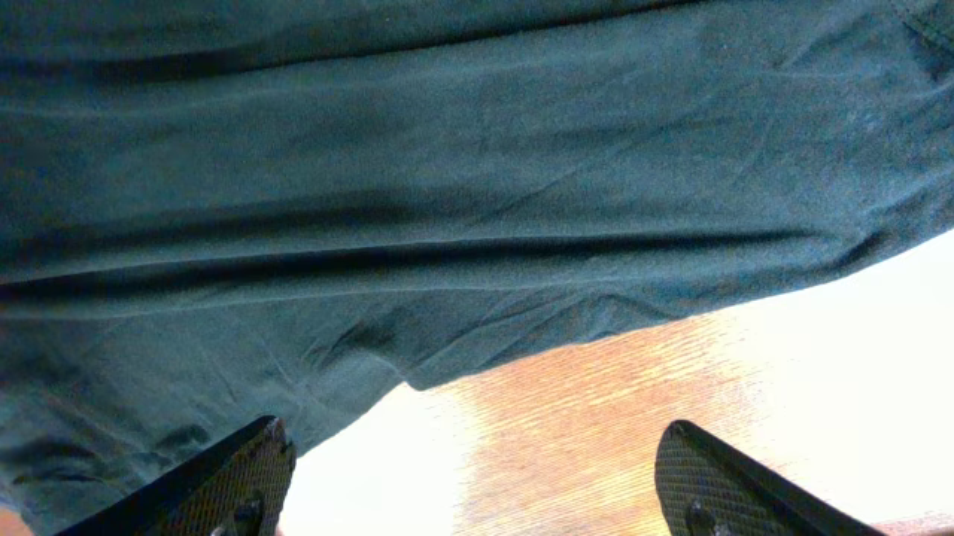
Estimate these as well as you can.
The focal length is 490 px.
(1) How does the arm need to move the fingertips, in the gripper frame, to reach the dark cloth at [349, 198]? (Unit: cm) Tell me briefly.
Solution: Looks like 6.0 centimetres to the left, 0.4 centimetres up and 15.2 centimetres forward.
